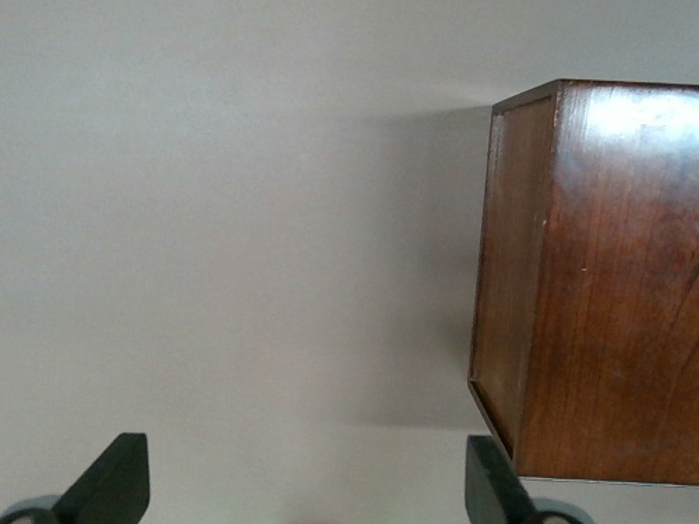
[request] Could you work out the distance between pixel x=221, y=119 and pixel x=321, y=414 (centimeters)?
[reply] Roughly 39.2 centimeters.
[request] Quick one: depth of pixel x=523, y=114 (centimeters)?
[reply] I'd estimate 51.4 centimeters.
[request] Of pixel x=321, y=414 and pixel x=627, y=328, which one is farther from the camera?
[reply] Pixel x=321, y=414 is the farther one.
[request] Estimate depth: pixel x=221, y=119. In centimeters, please.
[reply] It's 64.0 centimeters away.
